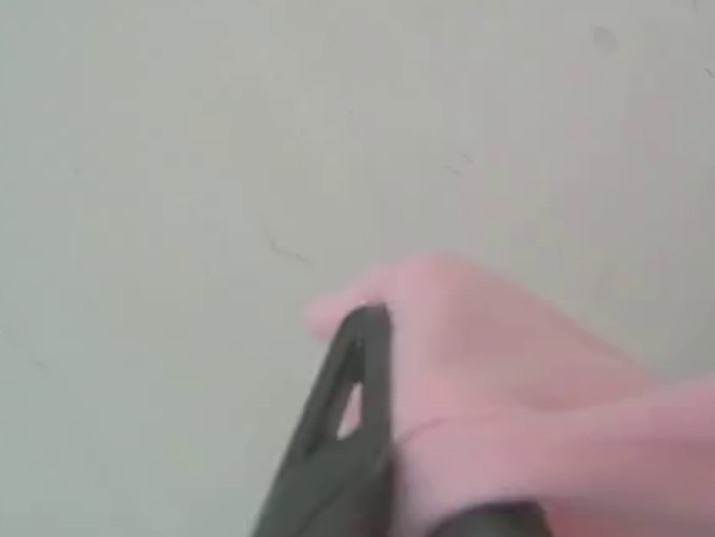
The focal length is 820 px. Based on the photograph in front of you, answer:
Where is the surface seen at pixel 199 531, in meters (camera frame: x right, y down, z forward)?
(-0.088, 0.149, 0.481)

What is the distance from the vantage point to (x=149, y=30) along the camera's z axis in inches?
13.50

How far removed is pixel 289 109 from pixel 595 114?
16.4 centimetres

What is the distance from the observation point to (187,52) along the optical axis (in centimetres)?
35.2

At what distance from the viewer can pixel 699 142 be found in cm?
45.0

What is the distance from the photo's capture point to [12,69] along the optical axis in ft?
1.104

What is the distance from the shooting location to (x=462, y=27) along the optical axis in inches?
14.91

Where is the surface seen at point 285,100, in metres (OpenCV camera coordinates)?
(-0.032, -0.076, 0.373)

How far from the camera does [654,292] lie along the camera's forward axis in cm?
49.6

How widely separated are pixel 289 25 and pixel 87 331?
173 mm

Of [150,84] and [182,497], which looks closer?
[150,84]

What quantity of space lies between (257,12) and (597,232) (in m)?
0.229

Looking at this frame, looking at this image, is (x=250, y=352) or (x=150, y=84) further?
(x=250, y=352)

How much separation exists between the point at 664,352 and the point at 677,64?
0.196m

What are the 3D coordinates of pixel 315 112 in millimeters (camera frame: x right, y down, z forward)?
(-19, -72, 380)

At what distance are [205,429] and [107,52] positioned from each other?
0.205 meters

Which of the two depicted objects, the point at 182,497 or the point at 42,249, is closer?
the point at 42,249

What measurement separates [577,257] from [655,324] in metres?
0.086

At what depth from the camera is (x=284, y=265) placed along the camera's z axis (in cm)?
41.4

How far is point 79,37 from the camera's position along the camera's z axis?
0.337 metres

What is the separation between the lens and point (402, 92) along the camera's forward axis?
385 mm
